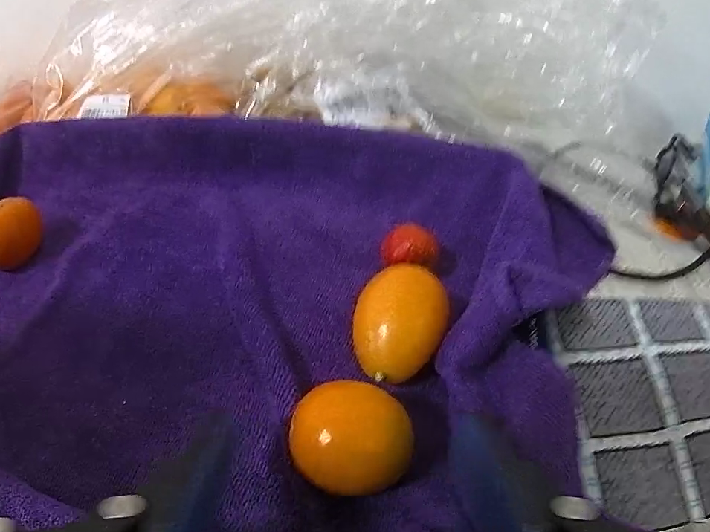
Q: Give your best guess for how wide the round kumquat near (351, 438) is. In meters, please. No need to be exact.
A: 0.03 meters
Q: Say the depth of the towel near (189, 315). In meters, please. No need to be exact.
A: 0.17 meters
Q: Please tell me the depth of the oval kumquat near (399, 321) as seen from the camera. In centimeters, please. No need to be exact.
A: 14 centimeters
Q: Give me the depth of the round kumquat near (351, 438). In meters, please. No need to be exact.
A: 0.11 meters
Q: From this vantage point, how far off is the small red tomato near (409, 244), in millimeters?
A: 177 millimeters
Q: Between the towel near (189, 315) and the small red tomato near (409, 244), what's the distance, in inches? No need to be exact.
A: 4 inches
